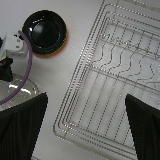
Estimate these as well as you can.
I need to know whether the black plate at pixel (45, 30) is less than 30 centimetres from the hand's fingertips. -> Nope
